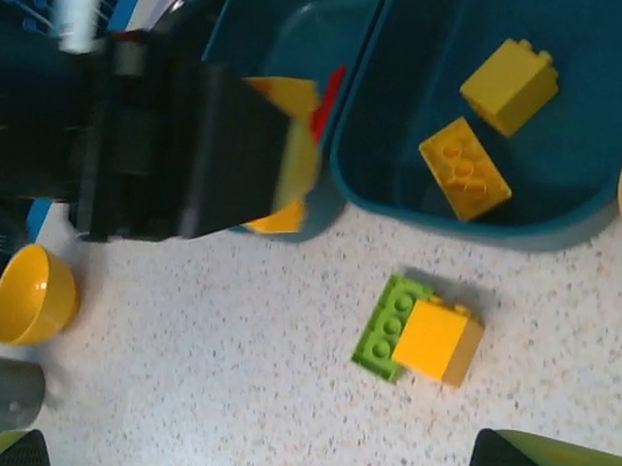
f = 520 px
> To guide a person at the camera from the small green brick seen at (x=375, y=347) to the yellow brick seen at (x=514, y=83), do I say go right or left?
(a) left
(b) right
b
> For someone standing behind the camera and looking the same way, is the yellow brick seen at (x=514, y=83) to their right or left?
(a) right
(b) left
a
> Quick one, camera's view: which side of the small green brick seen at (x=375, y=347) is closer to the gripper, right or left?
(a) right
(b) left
b
